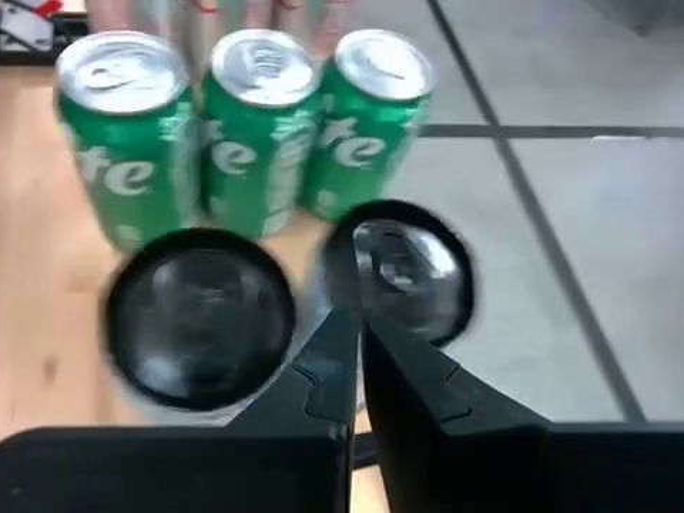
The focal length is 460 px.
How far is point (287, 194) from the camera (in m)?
0.277
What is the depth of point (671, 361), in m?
1.529
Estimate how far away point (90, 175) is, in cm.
22.5
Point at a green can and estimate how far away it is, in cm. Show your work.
Location: (124, 97)
Edge pixels: (76, 154), (193, 115)
Apparent size = √((193 − 76)² + (154 − 115)²) = 123 px
True size ≈ 5.7 cm
Depth = focal length × true size ÷ apparent size = 460 × 5.7 ÷ 123 = 21.3 cm
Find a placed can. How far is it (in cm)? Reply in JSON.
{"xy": [394, 268], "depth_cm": 15.1}
